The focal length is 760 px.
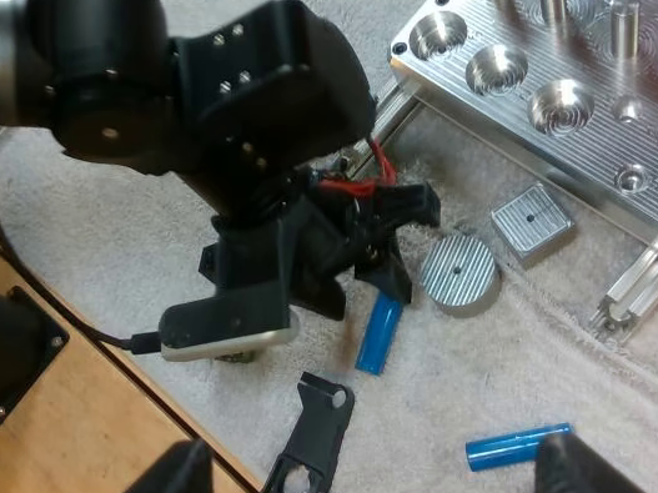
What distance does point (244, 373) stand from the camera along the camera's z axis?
554mm

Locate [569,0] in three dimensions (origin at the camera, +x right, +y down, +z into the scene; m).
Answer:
(0.159, -0.163, 0.512)

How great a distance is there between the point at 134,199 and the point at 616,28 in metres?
0.39

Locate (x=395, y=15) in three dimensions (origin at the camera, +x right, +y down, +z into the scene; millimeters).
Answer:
(54, -188, 628)

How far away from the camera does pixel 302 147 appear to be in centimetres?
36.7

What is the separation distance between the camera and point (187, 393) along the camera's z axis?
0.56 meters

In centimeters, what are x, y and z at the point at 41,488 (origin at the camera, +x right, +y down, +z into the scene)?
(-21.7, 18.4, 57.5)

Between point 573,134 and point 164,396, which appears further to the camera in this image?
point 164,396

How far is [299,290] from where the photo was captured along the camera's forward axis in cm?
41.1

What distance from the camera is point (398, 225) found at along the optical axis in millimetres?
434

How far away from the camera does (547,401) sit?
0.48 meters

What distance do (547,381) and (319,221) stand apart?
0.626 feet

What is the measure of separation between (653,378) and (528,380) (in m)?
0.07

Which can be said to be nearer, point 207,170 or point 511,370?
point 207,170

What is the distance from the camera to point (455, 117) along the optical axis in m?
0.54

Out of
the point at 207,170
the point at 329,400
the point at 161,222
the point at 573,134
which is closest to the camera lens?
the point at 207,170

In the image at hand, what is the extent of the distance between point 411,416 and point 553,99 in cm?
22.6

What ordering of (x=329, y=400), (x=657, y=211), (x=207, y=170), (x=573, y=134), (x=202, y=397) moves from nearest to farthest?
(x=207, y=170) < (x=657, y=211) < (x=573, y=134) < (x=329, y=400) < (x=202, y=397)

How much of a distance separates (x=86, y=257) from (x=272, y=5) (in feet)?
1.25

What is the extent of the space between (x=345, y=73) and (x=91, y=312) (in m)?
0.36

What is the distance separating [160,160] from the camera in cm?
35.9

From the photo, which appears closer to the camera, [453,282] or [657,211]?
[657,211]

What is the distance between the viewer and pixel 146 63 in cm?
32.1
